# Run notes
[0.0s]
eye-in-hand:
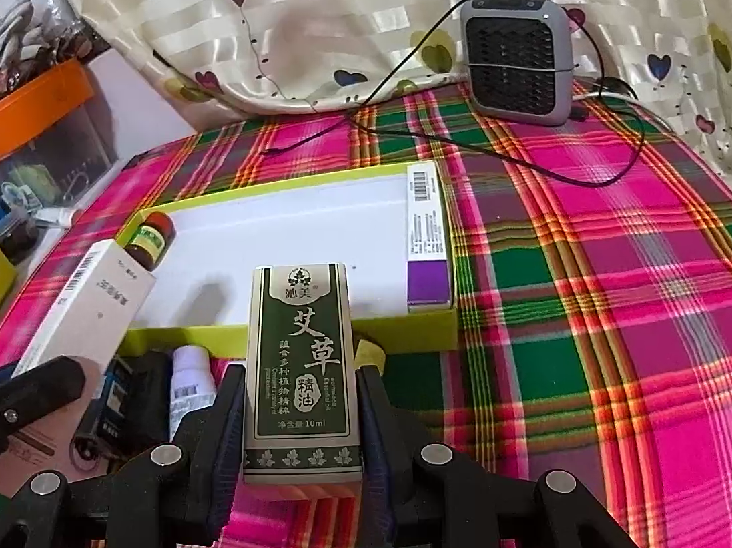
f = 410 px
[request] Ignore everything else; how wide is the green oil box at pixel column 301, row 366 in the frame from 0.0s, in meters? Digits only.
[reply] 0.03
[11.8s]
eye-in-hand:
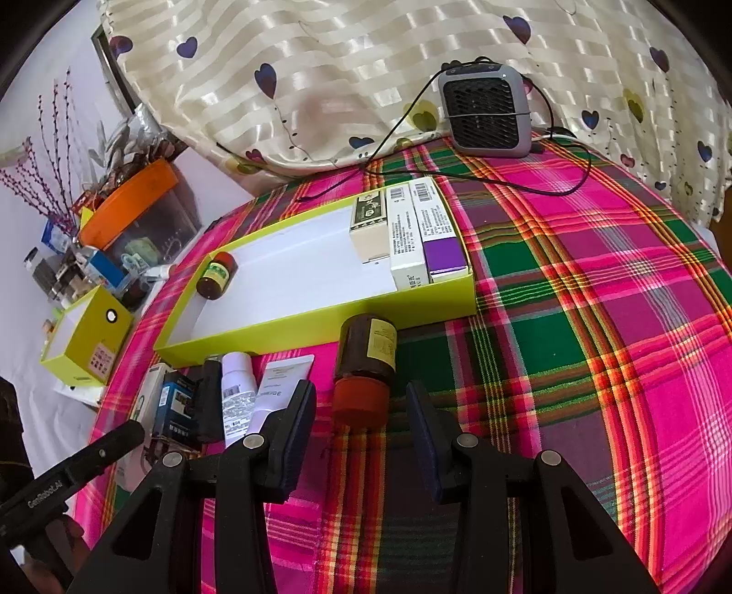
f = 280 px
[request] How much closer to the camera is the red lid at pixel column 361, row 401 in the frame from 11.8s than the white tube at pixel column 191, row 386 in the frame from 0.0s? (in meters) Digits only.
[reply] 0.10
